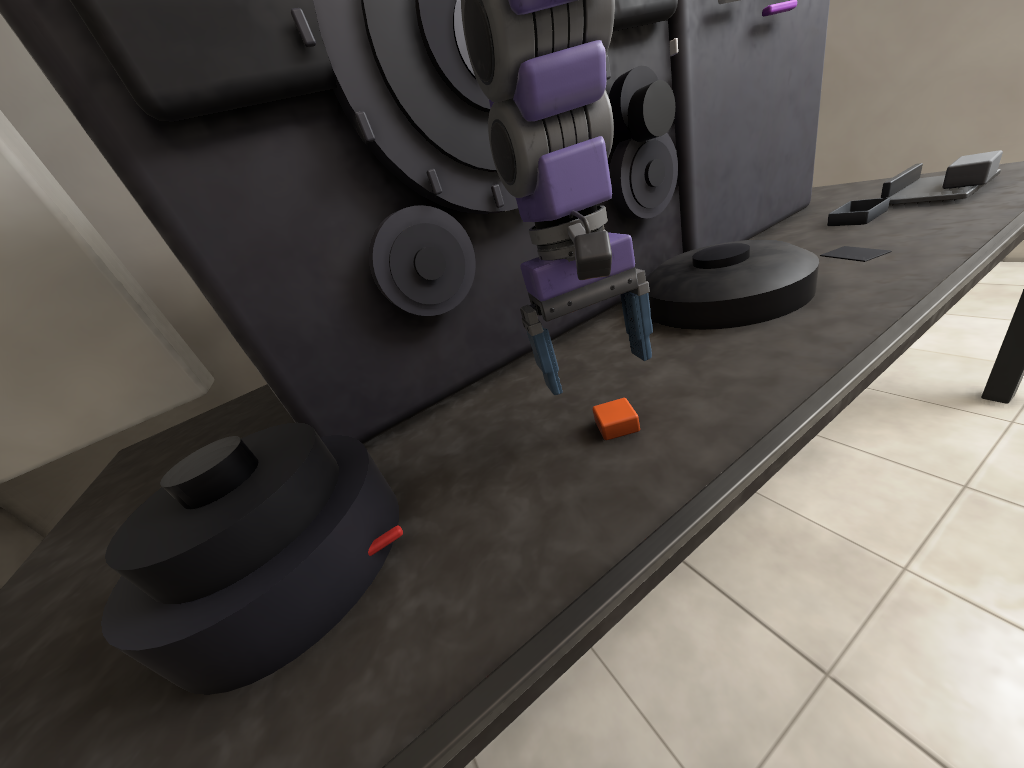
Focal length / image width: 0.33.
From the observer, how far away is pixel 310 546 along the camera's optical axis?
327mm

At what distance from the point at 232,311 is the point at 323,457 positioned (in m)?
0.237

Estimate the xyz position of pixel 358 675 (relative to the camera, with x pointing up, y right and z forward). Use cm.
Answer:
(-23.8, -12.6, 29.9)

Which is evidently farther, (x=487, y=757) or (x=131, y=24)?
(x=487, y=757)

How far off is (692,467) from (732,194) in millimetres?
746

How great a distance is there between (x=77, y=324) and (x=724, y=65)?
1.868 meters

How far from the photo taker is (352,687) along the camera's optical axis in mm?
293

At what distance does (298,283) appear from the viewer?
0.485 metres

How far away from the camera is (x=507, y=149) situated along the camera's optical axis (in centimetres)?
27.8

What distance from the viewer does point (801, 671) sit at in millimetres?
668

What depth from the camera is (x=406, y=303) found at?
526mm

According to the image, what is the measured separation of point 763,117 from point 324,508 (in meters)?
1.110

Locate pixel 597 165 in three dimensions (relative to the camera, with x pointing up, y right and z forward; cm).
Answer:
(17.1, 6.7, 28.6)

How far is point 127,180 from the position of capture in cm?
39.0

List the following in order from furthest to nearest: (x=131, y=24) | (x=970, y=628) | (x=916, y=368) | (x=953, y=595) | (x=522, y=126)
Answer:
(x=916, y=368)
(x=953, y=595)
(x=970, y=628)
(x=131, y=24)
(x=522, y=126)

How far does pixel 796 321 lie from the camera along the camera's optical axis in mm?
551

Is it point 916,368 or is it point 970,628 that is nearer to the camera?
point 970,628

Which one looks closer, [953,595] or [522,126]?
[522,126]

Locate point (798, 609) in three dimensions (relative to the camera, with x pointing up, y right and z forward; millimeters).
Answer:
(-461, 585, 747)

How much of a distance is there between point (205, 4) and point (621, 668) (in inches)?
45.23

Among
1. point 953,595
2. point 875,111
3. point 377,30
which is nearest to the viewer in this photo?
point 377,30

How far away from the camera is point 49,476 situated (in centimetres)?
160.6

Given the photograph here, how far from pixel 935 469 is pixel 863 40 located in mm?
1907
